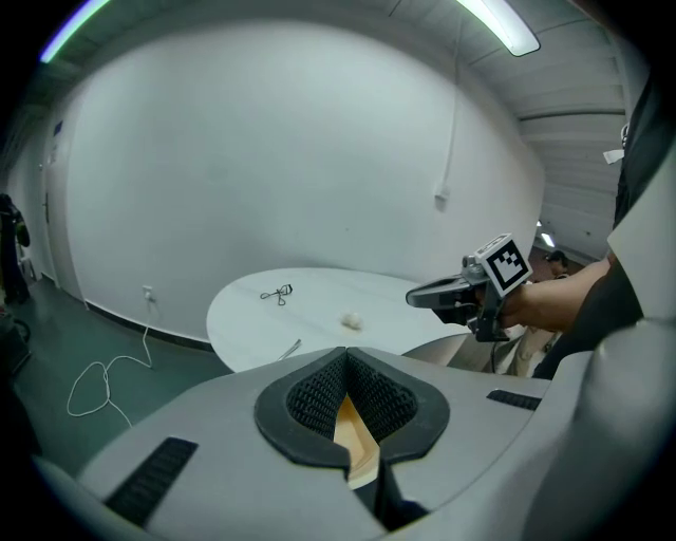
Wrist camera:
less depth (pixel x=341, y=128 vs pixel x=210, y=294): pixel x=341, y=128
which farther pixel x=243, y=284 or pixel x=382, y=239: pixel x=382, y=239
true distance pixel x=341, y=128 to pixel x=315, y=244 (cm): 61
pixel x=355, y=301 camera distance (cm): 59
depth of pixel x=315, y=244 (cm): 82
true distance pixel x=243, y=284 to pixel x=382, y=239 (cm): 73
